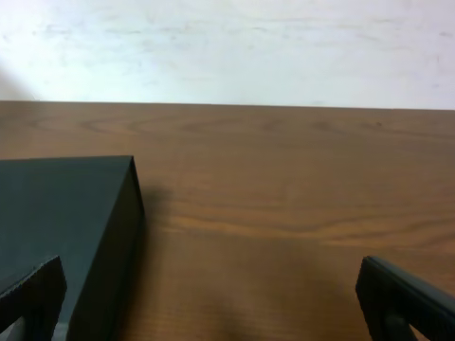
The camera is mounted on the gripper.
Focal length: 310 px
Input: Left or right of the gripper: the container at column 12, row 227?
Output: left
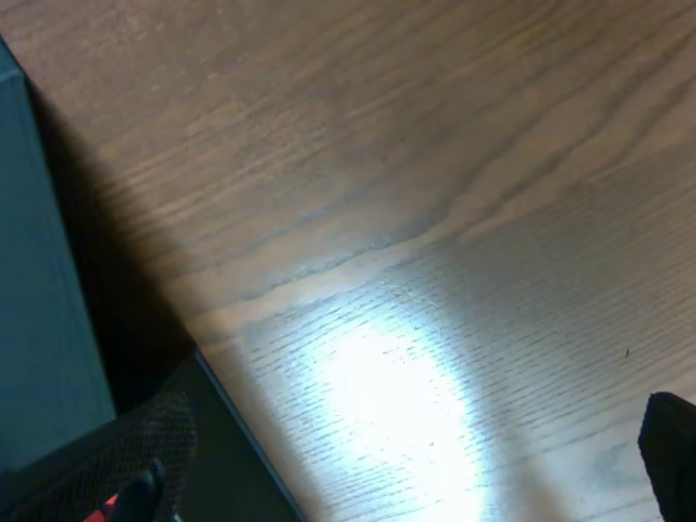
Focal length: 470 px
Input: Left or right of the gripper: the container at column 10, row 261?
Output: left
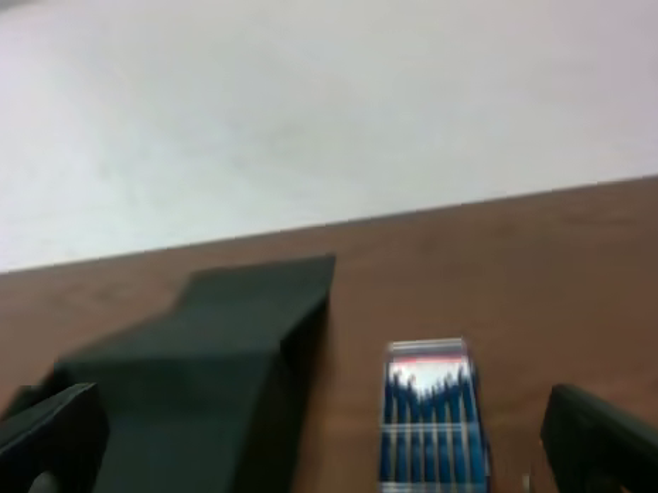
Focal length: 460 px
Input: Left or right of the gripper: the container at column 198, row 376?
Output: left
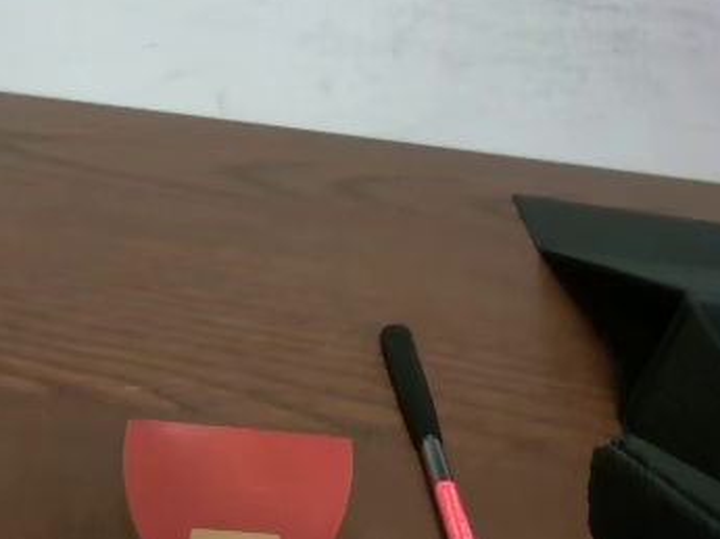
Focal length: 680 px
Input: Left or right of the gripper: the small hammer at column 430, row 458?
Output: right
